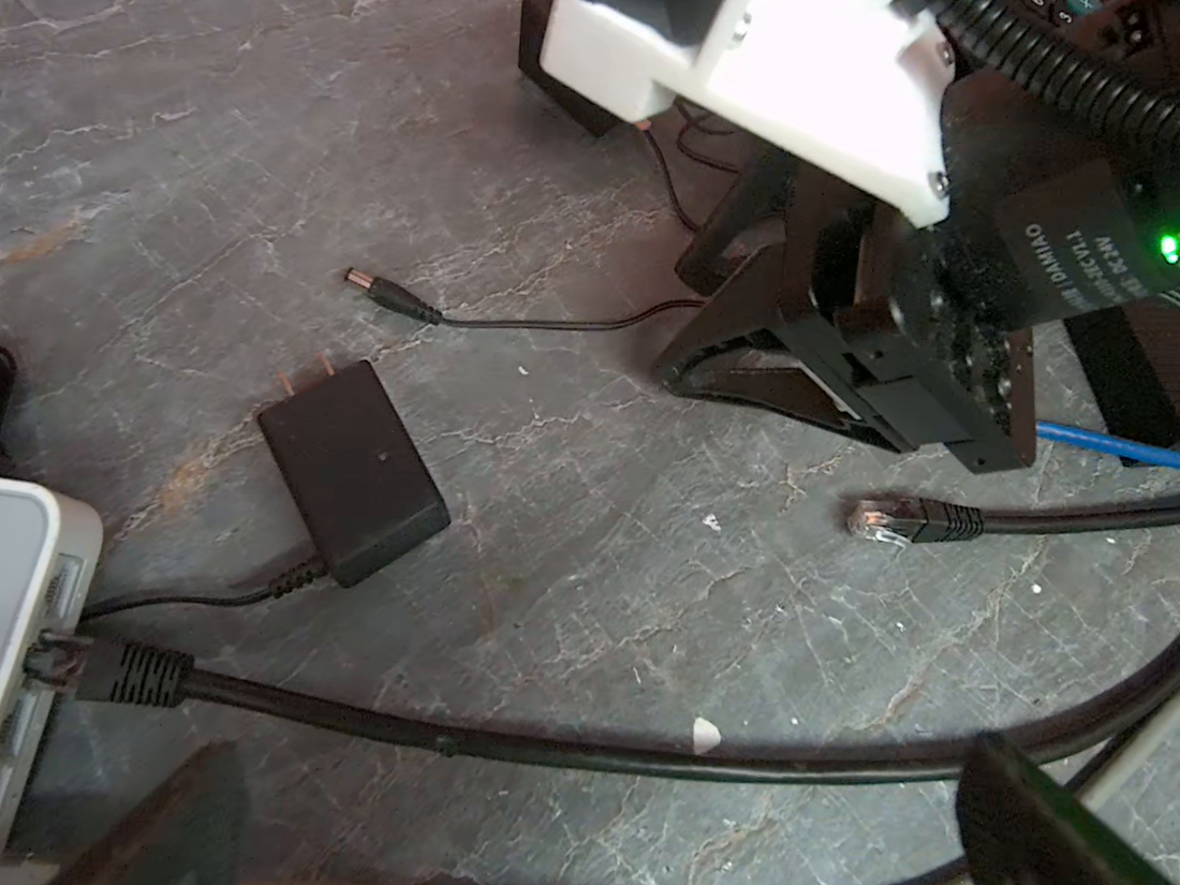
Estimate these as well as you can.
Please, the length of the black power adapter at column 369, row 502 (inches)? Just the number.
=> 2.1
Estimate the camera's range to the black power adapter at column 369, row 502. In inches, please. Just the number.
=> 7.8
